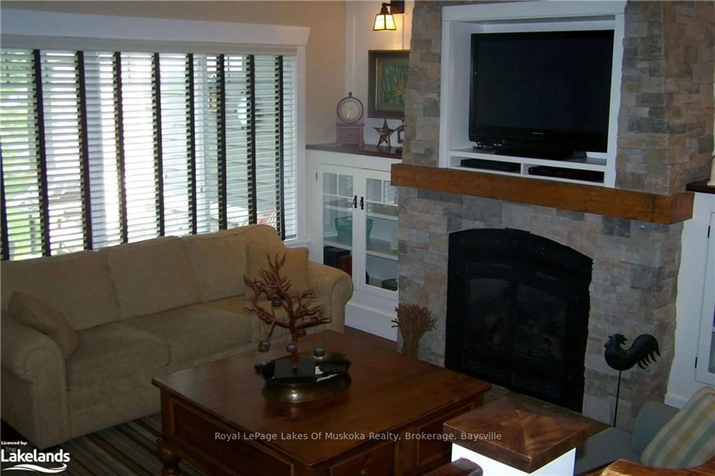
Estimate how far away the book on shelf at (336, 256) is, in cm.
611.7
